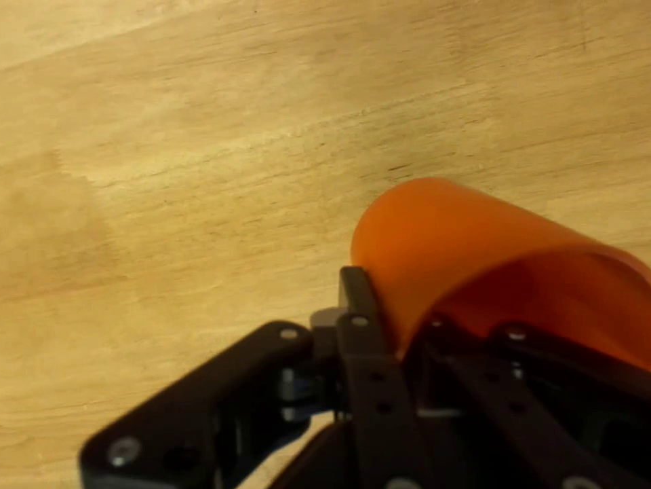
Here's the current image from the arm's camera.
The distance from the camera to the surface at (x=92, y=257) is 0.33 m.
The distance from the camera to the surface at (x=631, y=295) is 0.15 m.
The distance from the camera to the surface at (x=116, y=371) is 0.36 m.
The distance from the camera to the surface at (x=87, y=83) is 0.30 m.
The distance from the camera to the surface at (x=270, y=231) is 0.32 m.
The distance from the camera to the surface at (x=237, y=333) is 0.34 m.
